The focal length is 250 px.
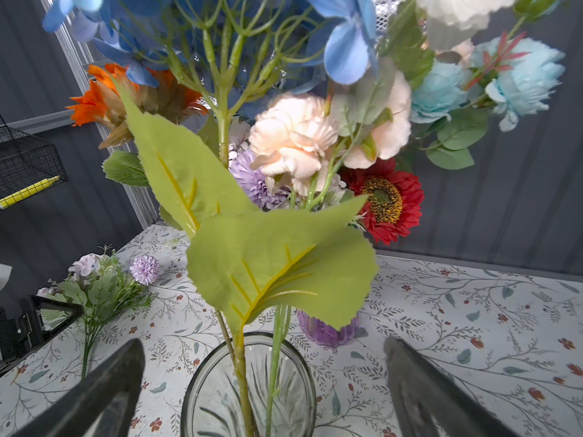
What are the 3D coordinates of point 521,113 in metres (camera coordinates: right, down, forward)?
(0.205, -0.089, 0.242)

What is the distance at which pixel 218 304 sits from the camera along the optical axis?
0.462 feet

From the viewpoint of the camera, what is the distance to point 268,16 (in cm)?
12.3

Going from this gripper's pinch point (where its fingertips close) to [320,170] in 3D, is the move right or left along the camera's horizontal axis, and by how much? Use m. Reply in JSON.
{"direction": "right", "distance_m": 0.031}

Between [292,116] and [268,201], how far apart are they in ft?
0.27

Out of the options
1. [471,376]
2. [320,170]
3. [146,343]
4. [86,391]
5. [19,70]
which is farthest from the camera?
[19,70]

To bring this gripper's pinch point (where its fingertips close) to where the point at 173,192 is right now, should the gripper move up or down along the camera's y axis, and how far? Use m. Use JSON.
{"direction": "up", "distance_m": 0.062}

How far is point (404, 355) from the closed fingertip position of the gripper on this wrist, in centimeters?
5.1

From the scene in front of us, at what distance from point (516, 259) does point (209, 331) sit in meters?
0.64

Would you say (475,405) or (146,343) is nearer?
(475,405)

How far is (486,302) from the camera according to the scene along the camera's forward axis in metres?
0.48

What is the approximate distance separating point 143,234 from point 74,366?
42.1cm

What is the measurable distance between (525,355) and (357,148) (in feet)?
1.39

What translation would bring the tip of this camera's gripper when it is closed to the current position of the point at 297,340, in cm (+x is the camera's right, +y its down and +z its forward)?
(1.9, 15.5, 35.2)

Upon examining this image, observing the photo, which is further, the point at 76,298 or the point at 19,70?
the point at 19,70

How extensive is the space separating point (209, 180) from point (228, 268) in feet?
0.15

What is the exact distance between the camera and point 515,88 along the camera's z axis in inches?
8.81

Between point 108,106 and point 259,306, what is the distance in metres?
0.17

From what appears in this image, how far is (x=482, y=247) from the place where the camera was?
0.57 meters

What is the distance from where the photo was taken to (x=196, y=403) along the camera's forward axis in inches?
7.14

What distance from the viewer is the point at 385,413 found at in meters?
0.35

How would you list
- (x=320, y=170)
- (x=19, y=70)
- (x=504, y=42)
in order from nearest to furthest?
(x=320, y=170)
(x=504, y=42)
(x=19, y=70)

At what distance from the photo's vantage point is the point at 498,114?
0.801 ft

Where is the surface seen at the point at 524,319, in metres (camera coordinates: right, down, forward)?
(0.378, 0.154, 0.449)

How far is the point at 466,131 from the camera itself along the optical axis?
0.25 metres

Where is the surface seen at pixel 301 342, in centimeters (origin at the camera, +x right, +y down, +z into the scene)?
(1.5, 20.5, 44.2)

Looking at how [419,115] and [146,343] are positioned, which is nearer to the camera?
[419,115]
